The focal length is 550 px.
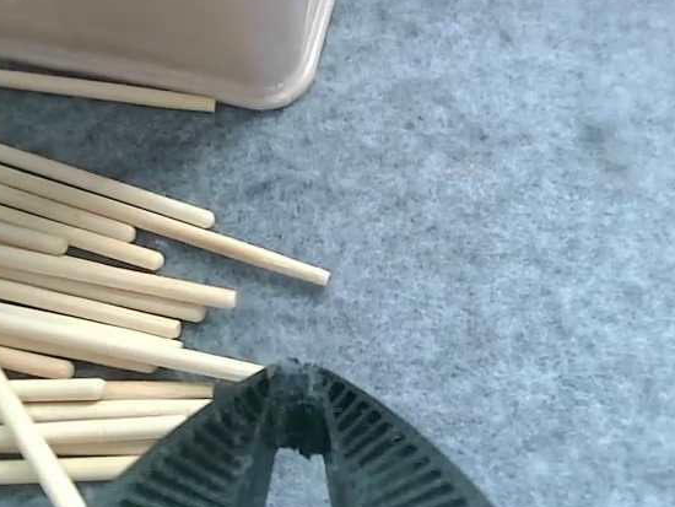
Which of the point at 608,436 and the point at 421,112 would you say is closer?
the point at 608,436

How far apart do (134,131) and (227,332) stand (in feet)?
0.244

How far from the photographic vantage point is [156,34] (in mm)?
165

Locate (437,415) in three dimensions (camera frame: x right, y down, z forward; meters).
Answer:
(0.028, 0.045, 0.153)

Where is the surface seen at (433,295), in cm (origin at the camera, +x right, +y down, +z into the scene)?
(2.9, 1.3, 16.5)

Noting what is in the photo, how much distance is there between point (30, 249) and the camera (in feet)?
0.527

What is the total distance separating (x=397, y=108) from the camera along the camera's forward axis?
0.618ft

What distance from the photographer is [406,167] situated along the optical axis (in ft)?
0.592

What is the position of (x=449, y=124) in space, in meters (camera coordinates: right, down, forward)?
(0.038, -0.043, 0.187)

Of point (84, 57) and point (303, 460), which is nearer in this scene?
point (303, 460)

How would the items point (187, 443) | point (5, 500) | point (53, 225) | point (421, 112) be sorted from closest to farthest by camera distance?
1. point (187, 443)
2. point (5, 500)
3. point (53, 225)
4. point (421, 112)

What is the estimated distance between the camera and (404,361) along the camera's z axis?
6.22 inches

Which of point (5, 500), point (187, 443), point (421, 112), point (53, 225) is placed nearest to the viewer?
point (187, 443)

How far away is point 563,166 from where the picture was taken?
18.2 cm

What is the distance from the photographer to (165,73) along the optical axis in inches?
7.10

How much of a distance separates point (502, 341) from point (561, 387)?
2.0cm

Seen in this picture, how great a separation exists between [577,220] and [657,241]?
0.025 meters

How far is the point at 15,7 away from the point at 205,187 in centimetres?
7.6

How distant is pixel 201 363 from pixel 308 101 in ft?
0.310

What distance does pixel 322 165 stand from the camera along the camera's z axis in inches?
7.08

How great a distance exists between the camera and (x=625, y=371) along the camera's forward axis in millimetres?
159

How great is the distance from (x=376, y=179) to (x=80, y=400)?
107mm
